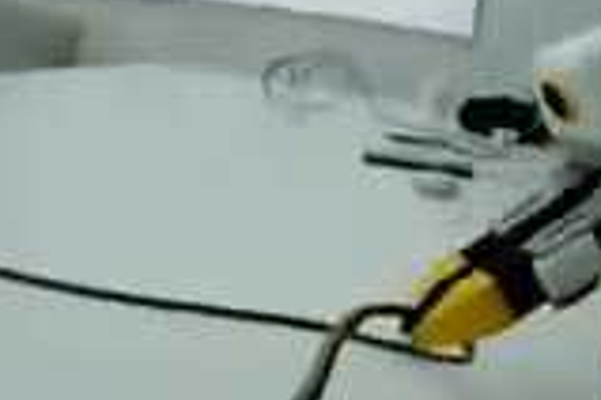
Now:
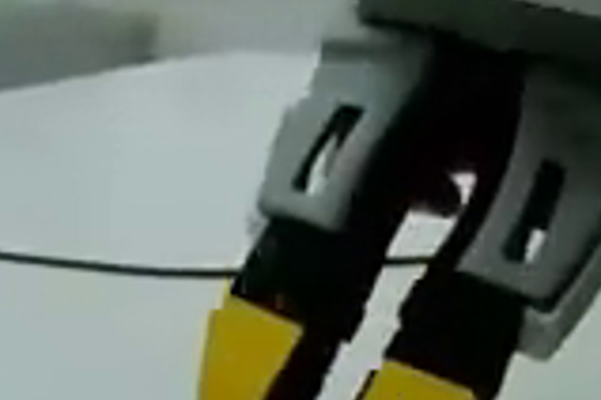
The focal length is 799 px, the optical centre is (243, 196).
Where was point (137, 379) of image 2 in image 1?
[41, 387]
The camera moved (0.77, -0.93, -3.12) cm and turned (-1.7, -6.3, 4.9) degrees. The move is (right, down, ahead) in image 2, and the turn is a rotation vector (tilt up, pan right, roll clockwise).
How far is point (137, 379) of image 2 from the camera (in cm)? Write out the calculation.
In image 1: (41, 387)
Lens distortion: too large to triangulate
Depth by eye: about 45.2 cm
